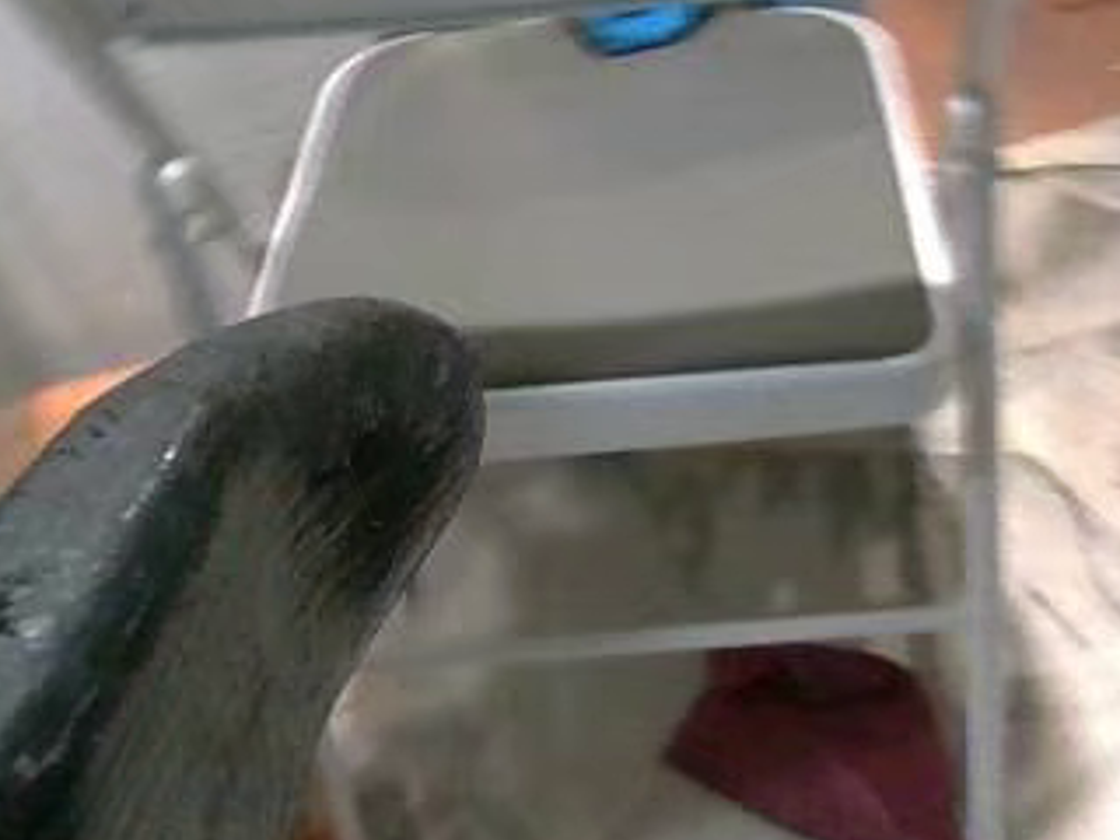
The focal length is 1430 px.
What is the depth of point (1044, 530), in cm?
112.6
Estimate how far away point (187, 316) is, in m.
0.751
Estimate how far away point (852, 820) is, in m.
0.924
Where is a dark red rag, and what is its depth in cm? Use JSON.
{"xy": [817, 736], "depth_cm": 97.2}
